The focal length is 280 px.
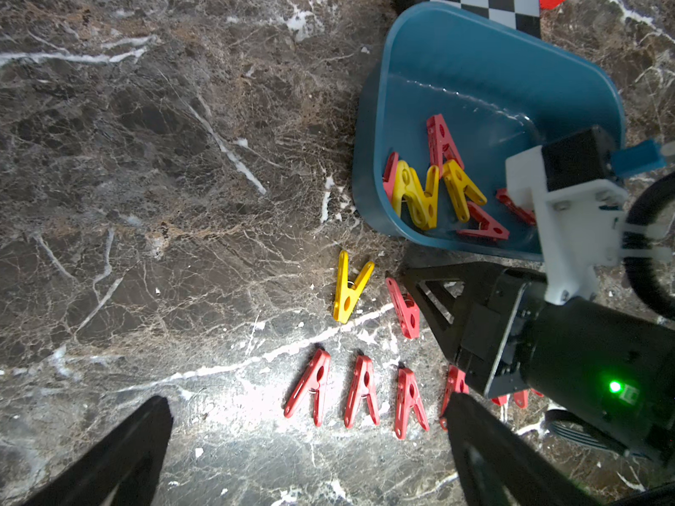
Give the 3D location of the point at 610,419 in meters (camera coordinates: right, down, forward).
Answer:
(0.122, 0.071, 0.147)

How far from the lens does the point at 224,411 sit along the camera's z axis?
0.709ft

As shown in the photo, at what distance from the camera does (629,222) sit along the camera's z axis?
167mm

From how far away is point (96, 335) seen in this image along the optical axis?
18.3 centimetres

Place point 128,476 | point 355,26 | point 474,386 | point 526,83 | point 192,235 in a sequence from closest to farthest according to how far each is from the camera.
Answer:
point 128,476, point 474,386, point 192,235, point 355,26, point 526,83

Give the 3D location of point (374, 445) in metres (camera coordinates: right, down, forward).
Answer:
(0.031, 0.163, 0.266)

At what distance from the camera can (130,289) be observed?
0.626 ft

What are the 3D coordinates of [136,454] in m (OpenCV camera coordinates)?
(-0.055, 0.052, 0.073)

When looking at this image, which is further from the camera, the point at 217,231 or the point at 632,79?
the point at 632,79

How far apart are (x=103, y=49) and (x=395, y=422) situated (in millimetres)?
370

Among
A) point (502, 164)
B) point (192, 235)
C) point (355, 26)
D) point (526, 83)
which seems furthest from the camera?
point (502, 164)

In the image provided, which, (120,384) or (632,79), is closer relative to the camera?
(120,384)

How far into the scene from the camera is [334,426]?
25.1cm

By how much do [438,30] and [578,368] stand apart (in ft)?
0.74

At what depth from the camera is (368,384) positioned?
251 millimetres

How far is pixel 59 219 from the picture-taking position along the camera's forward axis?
0.571 feet

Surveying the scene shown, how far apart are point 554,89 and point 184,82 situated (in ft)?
1.10

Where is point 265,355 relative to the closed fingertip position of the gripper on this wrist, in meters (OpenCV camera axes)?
(-0.048, 0.030, 0.133)

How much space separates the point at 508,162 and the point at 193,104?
0.23 meters

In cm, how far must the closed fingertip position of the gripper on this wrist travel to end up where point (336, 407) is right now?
17.4

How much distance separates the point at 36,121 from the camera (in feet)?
0.55

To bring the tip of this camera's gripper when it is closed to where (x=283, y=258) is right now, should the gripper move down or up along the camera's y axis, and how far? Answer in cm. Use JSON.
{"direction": "up", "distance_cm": 4.4}

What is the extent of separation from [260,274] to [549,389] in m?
0.19

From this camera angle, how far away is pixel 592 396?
151 mm

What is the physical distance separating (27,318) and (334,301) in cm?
22.0

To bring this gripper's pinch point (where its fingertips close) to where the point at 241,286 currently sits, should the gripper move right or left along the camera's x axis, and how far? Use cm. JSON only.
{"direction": "left", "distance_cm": 6.7}

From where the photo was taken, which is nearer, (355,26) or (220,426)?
(220,426)
